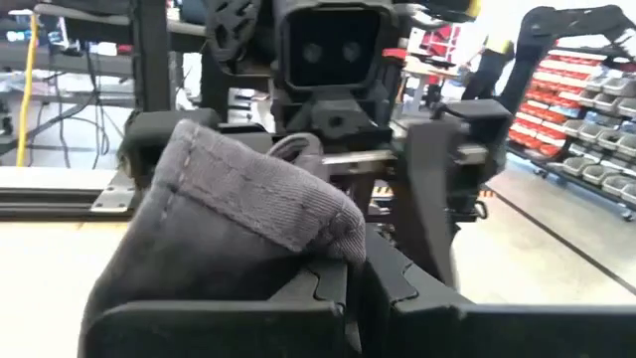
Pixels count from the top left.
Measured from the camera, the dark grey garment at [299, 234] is 7.8 cm away.
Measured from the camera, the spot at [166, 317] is 3.4 cm away.
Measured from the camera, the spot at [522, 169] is 359.9 cm away.
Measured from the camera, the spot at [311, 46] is 14.7 cm away.
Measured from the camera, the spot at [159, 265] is 7.5 cm away.
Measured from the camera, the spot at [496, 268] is 179.6 cm away.
